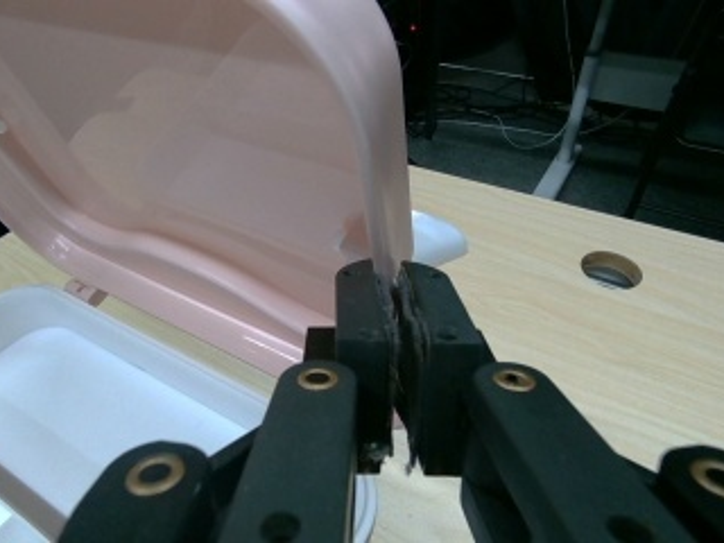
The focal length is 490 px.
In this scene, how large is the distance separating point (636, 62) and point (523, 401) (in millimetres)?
1649

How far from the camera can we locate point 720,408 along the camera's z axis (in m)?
0.332

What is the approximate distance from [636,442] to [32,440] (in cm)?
33.7

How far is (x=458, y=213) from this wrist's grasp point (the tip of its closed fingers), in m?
0.401

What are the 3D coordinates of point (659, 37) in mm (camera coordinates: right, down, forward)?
(807, -636, 1353)

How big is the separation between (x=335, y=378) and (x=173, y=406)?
6.99 inches

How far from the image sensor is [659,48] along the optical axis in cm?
137.2

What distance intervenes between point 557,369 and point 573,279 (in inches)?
4.02

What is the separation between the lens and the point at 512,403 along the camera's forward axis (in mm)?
66

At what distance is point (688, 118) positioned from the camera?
1067mm

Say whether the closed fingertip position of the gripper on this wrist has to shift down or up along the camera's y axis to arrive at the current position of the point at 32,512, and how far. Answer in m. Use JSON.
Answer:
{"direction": "down", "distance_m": 0.087}

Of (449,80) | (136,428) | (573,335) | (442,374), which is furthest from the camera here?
(449,80)

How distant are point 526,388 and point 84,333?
0.240m

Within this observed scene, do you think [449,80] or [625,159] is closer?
[625,159]

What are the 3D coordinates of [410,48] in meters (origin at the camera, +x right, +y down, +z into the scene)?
(0.176, -0.811, 1.792)

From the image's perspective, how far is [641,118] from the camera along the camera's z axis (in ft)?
5.764

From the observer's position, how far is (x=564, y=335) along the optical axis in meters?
0.380

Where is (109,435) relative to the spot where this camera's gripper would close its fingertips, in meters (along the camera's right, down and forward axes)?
(-0.115, 0.065, 0.097)

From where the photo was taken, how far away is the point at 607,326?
0.386 m

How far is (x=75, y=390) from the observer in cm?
22.8

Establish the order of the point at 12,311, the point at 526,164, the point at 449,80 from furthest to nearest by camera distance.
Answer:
the point at 449,80 → the point at 526,164 → the point at 12,311

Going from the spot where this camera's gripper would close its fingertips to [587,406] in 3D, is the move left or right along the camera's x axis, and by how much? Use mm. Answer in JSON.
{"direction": "right", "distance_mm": 146}

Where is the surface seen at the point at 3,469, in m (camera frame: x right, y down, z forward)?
(-0.150, 0.083, 0.199)

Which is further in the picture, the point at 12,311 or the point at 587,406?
the point at 587,406

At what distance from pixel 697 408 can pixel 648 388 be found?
30mm

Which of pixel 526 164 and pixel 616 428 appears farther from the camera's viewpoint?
pixel 526 164

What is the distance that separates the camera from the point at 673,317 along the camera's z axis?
15.39 inches
